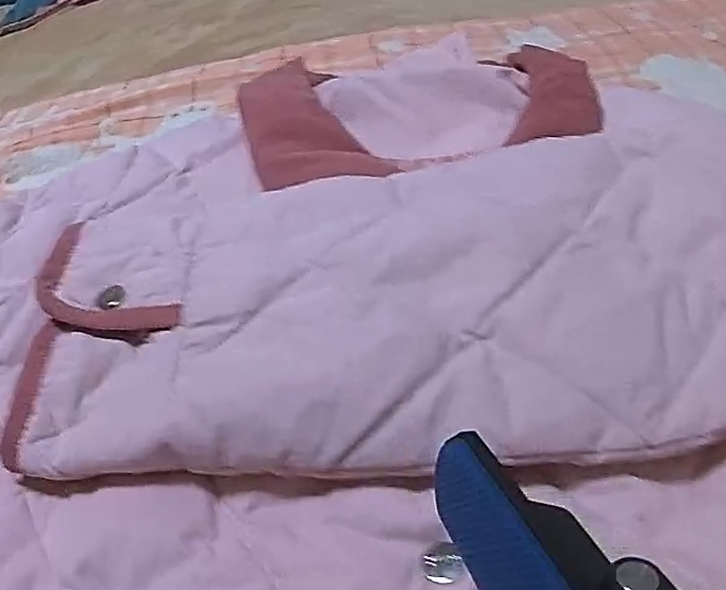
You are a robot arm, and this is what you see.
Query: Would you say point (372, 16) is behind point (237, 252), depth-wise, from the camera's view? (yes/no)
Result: yes
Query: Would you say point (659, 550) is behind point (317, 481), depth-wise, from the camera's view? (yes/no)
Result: no
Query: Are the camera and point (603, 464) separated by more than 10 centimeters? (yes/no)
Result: yes
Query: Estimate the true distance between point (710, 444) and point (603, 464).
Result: ~3.9 centimeters
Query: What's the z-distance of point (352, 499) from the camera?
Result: ~21.8 centimeters
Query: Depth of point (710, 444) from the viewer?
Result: ~19.3 centimeters
